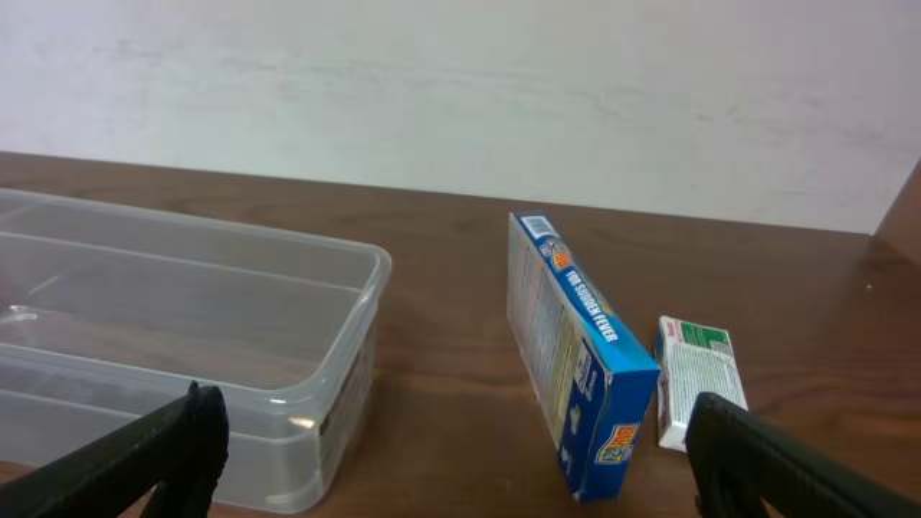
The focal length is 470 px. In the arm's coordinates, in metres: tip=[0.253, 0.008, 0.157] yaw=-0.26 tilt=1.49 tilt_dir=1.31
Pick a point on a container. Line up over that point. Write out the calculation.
Container: at (159, 300)
Going straight down, the gripper lands: below the image
Gap right in the image ≈ -0.212 m
Gap up in the image ≈ 0.211 m
Image right, in the arm's axes = (cos(yaw), sin(yaw)) = (cos(-0.26), sin(-0.26)) = (0.966, -0.257)
Image up, in the arm's axes = (-sin(yaw), cos(yaw)) = (0.257, 0.966)
Move = gap right · image right + gap up · image up = -0.212 · (0.966, -0.257) + 0.211 · (0.257, 0.966) = (-0.151, 0.258) m
Target = tip + move = (0.253, 0.008) + (-0.151, 0.258) = (0.102, 0.266) m
Distance to move = √((-0.151)² + 0.258²) = 0.299 m
Lined up before moving (within 0.02 m)? 0.299 ≥ 0.02, so no
